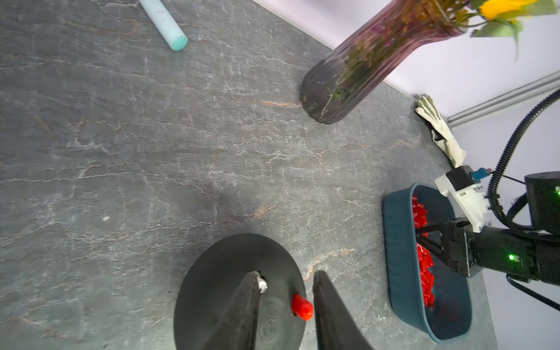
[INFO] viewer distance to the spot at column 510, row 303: 515 mm
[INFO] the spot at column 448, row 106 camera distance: 676 mm
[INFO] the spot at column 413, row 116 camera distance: 567 mm
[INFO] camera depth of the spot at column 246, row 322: 69 mm
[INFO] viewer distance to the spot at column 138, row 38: 254 mm
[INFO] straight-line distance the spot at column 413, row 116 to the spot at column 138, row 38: 645 mm
